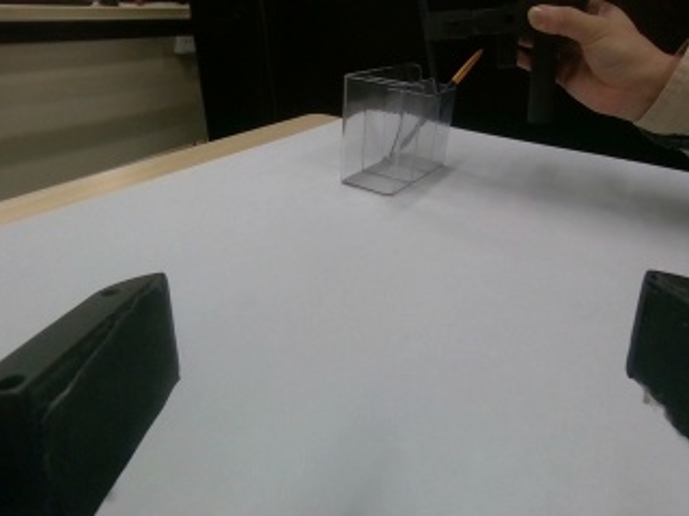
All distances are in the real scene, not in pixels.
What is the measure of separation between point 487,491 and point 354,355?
0.092 metres

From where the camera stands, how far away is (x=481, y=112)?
1.061 meters

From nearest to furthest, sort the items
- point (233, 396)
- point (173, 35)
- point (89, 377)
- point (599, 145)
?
point (89, 377), point (233, 396), point (599, 145), point (173, 35)

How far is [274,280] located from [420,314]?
97 mm

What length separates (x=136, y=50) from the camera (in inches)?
61.25

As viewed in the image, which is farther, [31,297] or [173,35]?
[173,35]

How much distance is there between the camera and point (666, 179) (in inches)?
20.28

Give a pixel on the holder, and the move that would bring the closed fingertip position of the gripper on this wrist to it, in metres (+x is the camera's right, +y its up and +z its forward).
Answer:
[395,130], offset (0.032, 0.120, 0.295)

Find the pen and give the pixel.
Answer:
(466, 67)

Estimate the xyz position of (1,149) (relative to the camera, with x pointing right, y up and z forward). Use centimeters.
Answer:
(-95.6, 30.3, 131.6)

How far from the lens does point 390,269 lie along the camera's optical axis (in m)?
0.324

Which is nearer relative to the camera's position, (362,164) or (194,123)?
(362,164)

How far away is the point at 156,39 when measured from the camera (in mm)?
1602

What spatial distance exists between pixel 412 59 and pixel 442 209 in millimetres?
870

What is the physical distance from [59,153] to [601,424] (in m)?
1.644

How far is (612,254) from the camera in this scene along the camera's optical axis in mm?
357

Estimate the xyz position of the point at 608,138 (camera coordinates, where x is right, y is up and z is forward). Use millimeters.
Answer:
(514, 233, 893)

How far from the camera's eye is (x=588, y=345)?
0.856 feet

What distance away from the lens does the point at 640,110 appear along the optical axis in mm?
399
